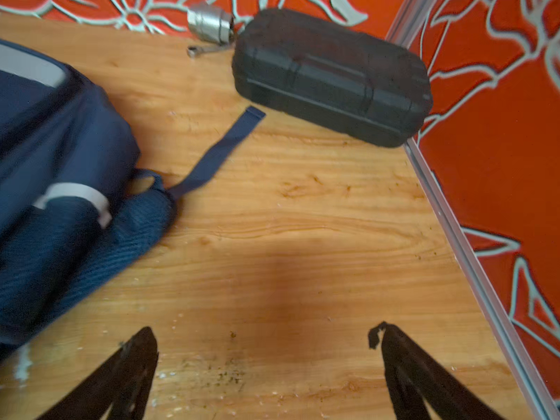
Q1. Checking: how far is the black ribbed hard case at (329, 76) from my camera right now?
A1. It's roughly 273 mm from the lens.

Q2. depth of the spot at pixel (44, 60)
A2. Roughly 207 mm from the viewpoint.

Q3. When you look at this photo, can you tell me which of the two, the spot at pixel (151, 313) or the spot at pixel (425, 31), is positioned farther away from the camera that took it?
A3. The spot at pixel (425, 31) is the farther one.

